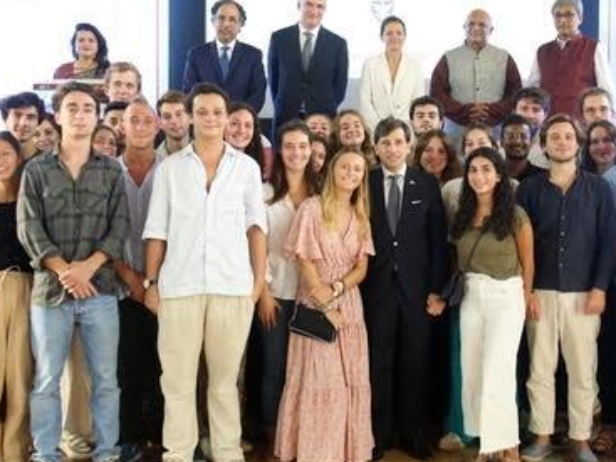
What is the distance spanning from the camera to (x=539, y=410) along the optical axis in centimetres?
363

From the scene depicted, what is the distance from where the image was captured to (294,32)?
512 centimetres

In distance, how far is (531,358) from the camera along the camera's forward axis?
364 centimetres

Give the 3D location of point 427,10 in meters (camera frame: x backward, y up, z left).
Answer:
(-5.78, 1.68, -0.91)

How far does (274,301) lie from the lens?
365 cm

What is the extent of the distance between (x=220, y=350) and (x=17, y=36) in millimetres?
3802

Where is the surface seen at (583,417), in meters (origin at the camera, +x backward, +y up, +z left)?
(-3.57, -0.87, -1.29)

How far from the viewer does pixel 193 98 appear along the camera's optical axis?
3414mm

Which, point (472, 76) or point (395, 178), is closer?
point (395, 178)

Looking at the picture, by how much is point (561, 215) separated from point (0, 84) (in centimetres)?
451

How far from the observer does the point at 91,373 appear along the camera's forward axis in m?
3.51

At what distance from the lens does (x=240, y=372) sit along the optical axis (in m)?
3.95

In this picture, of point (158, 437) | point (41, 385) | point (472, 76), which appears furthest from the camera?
point (472, 76)

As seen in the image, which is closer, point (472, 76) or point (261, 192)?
point (261, 192)

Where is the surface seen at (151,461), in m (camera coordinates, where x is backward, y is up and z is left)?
(-3.85, -1.09, 0.73)

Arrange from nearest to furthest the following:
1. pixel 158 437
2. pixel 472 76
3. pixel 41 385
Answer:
pixel 41 385, pixel 158 437, pixel 472 76

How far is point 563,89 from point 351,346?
239cm

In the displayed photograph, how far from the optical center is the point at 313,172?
3730 millimetres

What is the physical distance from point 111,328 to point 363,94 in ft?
8.01

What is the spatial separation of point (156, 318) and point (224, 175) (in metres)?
0.89

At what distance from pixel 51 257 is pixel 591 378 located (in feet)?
8.03

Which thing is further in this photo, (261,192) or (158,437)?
(158,437)

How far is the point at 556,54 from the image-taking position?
16.0 feet
